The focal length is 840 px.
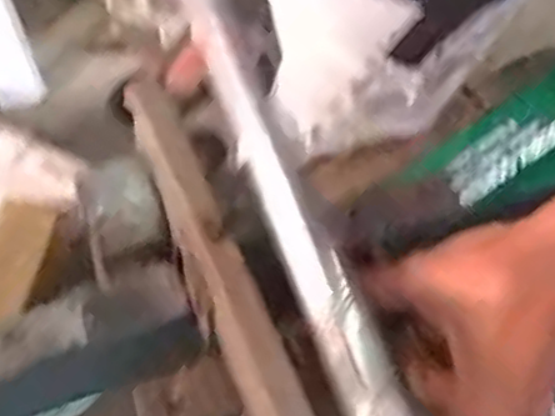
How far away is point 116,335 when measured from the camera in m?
0.384

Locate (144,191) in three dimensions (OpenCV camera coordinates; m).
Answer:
(-0.067, -0.008, 0.415)

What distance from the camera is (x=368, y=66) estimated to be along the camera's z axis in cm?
52.7

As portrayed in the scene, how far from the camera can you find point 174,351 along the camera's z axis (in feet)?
1.266

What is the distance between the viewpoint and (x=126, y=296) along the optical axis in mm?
392

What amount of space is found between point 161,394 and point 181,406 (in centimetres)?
1.1

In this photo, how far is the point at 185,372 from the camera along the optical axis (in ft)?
1.259

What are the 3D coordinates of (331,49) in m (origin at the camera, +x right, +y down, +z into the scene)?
(0.032, -0.097, 0.517)

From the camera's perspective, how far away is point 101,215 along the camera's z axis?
16.02 inches

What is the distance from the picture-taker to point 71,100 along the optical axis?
161.6 centimetres

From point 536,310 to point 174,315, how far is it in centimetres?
15.9

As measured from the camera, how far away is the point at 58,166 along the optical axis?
135.3 centimetres

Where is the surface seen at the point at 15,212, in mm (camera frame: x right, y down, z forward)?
(-165, 3, 515)

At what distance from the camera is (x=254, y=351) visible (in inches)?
12.79
